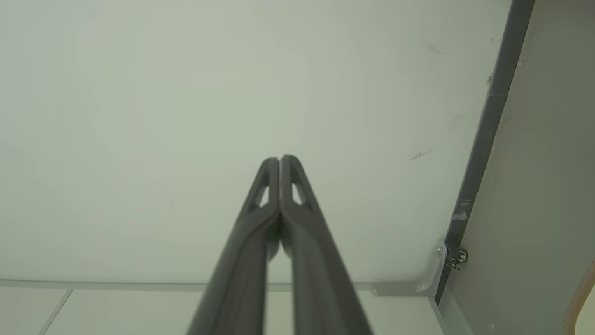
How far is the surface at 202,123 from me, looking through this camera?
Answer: 79.6 cm
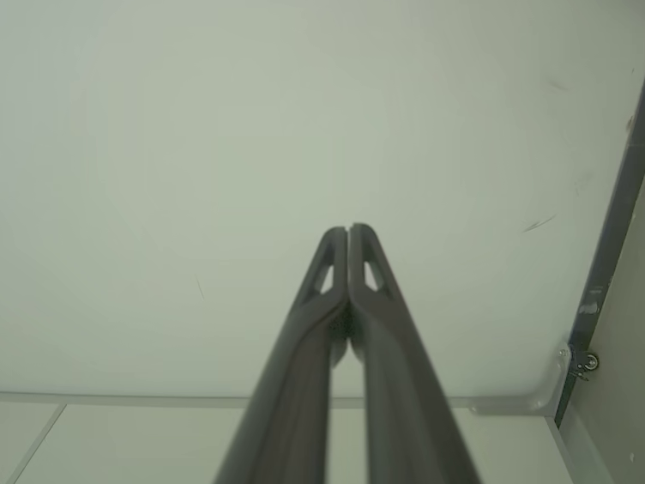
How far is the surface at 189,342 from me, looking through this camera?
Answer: 103.1 cm
